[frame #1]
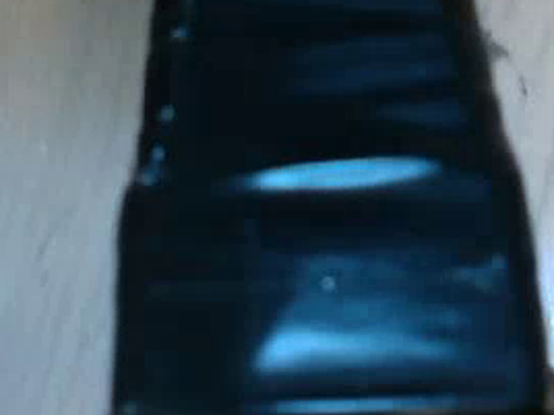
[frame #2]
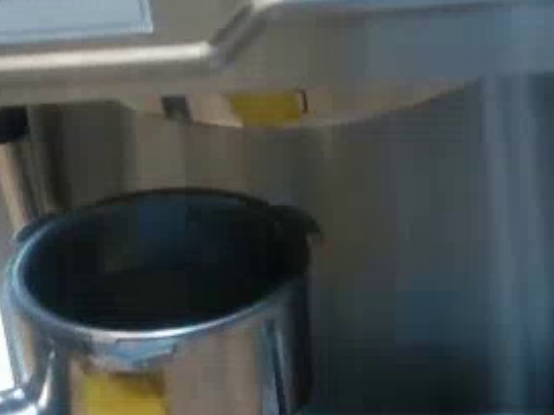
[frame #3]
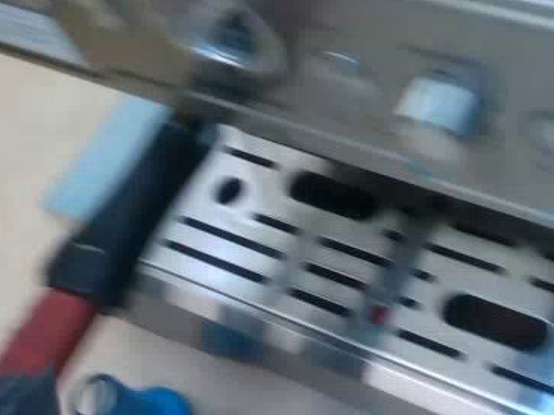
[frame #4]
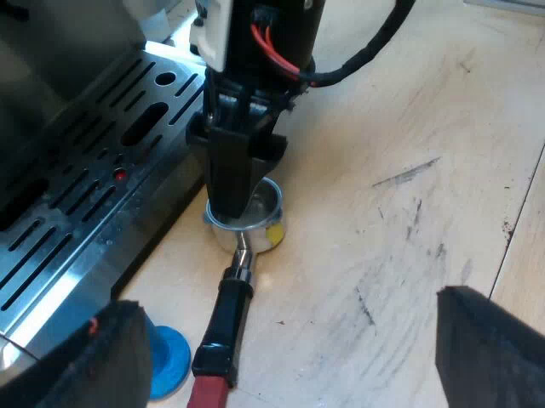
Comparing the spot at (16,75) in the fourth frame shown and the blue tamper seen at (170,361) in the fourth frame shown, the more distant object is the spot at (16,75) in the fourth frame shown.
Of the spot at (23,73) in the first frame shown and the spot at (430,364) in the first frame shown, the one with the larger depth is the spot at (23,73) in the first frame shown.
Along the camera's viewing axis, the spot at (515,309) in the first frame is 8.0cm out.
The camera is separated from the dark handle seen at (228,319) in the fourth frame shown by 35.4cm.
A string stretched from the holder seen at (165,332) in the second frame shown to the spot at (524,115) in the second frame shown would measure 12.3cm.
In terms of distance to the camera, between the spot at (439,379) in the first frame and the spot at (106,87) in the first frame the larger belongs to the spot at (106,87) in the first frame.
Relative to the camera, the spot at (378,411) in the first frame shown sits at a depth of 7.7cm.
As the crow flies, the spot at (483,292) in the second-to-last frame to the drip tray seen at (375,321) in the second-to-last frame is 5.4cm.
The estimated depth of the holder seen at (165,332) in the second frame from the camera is 23.2cm.
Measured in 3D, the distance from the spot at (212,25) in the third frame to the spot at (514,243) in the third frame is 23.8cm.
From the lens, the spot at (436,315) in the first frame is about 7.8cm away.
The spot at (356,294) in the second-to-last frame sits 45.9cm from the camera.
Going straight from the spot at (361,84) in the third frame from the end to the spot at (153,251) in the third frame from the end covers 10.9cm.
